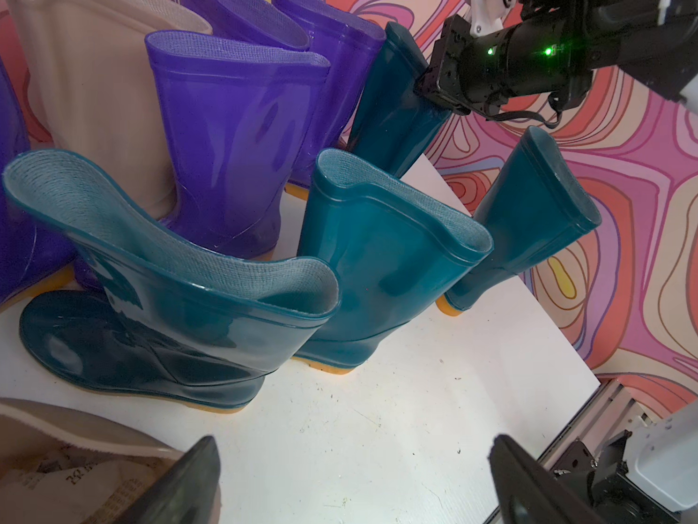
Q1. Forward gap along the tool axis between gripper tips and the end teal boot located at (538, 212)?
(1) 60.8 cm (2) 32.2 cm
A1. 2

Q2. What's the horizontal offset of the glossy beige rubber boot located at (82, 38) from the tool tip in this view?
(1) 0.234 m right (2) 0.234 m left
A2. 2

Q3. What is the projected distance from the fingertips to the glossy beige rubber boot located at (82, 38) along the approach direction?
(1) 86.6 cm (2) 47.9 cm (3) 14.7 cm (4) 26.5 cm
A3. 4

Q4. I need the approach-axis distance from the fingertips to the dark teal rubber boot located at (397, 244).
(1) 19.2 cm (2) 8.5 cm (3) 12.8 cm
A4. 1

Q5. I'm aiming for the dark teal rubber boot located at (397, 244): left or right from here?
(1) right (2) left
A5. 1

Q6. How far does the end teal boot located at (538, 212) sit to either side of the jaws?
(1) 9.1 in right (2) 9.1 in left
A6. 1

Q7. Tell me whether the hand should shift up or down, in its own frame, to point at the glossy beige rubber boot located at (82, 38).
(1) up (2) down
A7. 1

